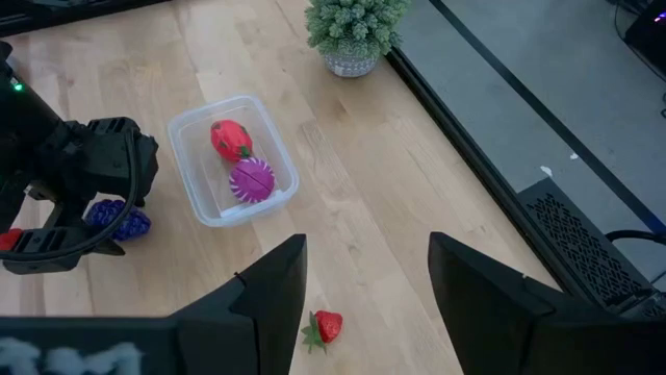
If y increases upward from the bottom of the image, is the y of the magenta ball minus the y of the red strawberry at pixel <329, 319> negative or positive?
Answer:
Positive
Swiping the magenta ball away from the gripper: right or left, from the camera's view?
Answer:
Left
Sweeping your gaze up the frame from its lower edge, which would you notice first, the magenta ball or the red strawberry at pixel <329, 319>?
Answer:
The red strawberry
